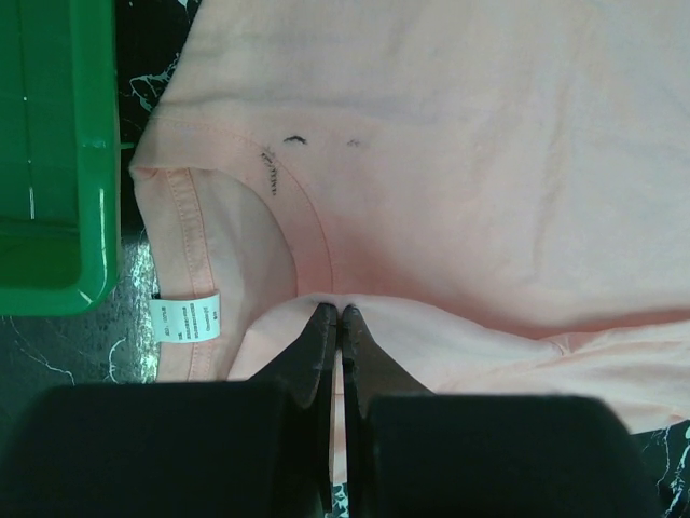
Please estimate the real-world length of the white label @ [180, 321], taking its longest visible dimension. Reply in plain English.
Answer: It's 3.4 centimeters long.
Let me check the distance from the white label @ [180, 321] to the salmon-pink cloth t-shirt @ [464, 169]. Reply in plain English.
Answer: Close to 18.1 centimeters.
What's the distance from my viewpoint to the white label @ [180, 321]? Reply in plain English.
Answer: Its depth is about 22.3 centimeters.
